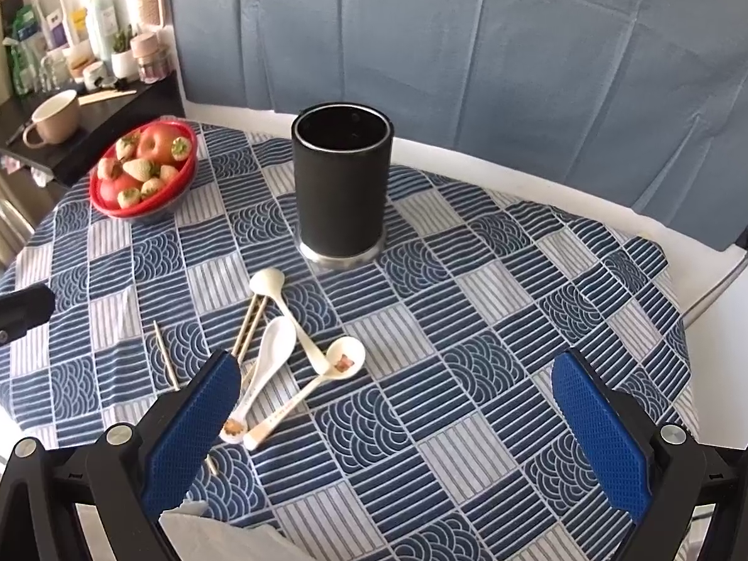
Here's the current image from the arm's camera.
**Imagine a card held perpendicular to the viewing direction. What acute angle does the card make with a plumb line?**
54 degrees

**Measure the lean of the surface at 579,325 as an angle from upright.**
90 degrees

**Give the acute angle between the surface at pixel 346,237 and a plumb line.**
1 degree

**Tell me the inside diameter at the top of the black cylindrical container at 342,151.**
97 millimeters

